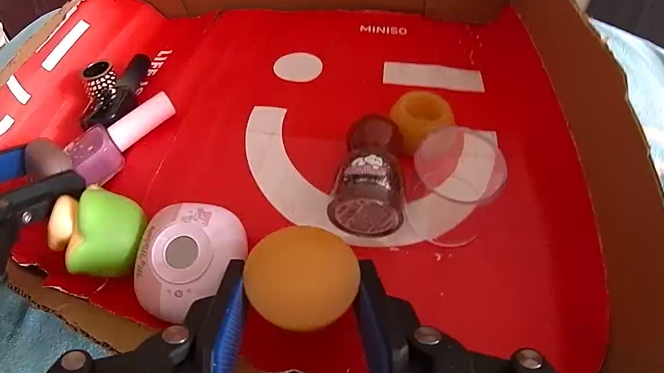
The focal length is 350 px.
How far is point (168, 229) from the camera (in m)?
0.13
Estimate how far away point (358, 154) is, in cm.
13.9
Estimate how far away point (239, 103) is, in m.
0.21
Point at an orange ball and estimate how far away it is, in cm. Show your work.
Location: (299, 273)
Endpoints: (243, 278), (359, 278)
Size in the image = 359 − 243 = 116 px
Physical size ≈ 3.7 cm
Distance from the camera = focal length × physical size ÷ size in the image = 350 × 3.7 ÷ 116 = 11.2 cm
